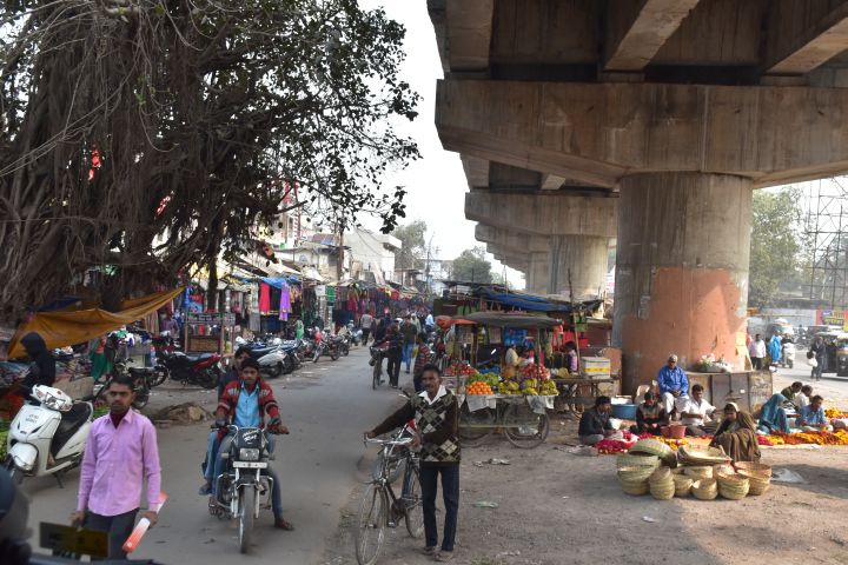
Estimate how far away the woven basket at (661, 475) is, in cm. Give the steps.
Edges: (649, 479), (673, 475)
Real span ≈ 27.5 cm
Apparent span = sqrt((673 - 649)^2 + (479 - 475)^2) = 24 px
Focal length ≈ 800 px
Distance = focal length * real span / apparent span = 800 * 27.5 / 24 = 916.7 cm
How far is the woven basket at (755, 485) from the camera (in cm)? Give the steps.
Edges: (740, 474), (770, 474)
Real span ≈ 34.1 cm
Apparent span = 770 - 740 = 30 px
Distance = focal length * real span / apparent span = 800 * 34.1 / 30 = 909.3 cm
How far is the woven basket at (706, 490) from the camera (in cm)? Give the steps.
Edges: (691, 490), (717, 490)
Real span ≈ 29.5 cm
Apparent span = 717 - 691 = 26 px
Distance = focal length * real span / apparent span = 800 * 29.5 / 26 = 907.7 cm
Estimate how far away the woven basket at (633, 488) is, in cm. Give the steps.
Edges: (621, 489), (648, 486)
Real span ≈ 29.9 cm
Apparent span = sqrt((648 - 621)^2 + (489 - 486)^2) = 27 px
Distance = focal length * real span / apparent span = 800 * 29.9 / 27 = 885.9 cm
